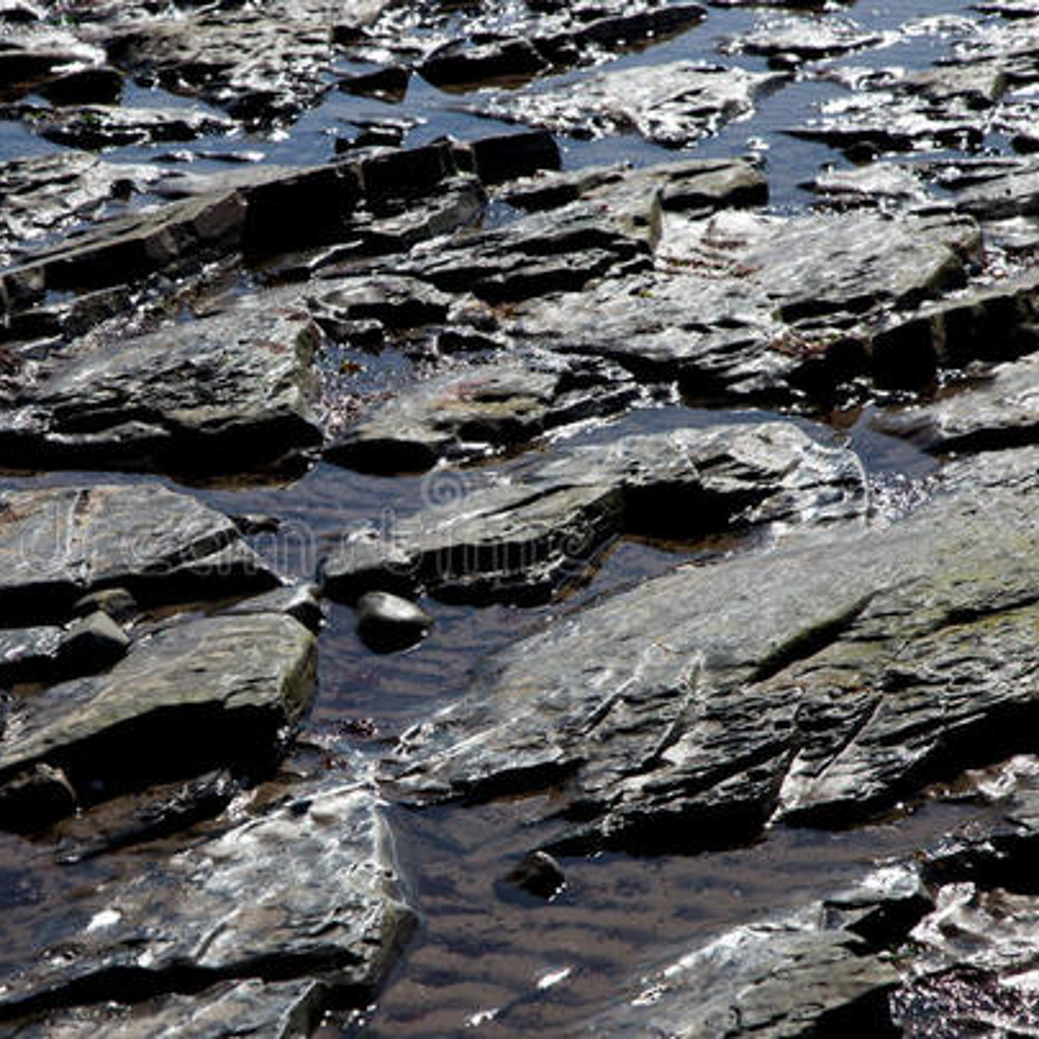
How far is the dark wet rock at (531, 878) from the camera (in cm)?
671.9
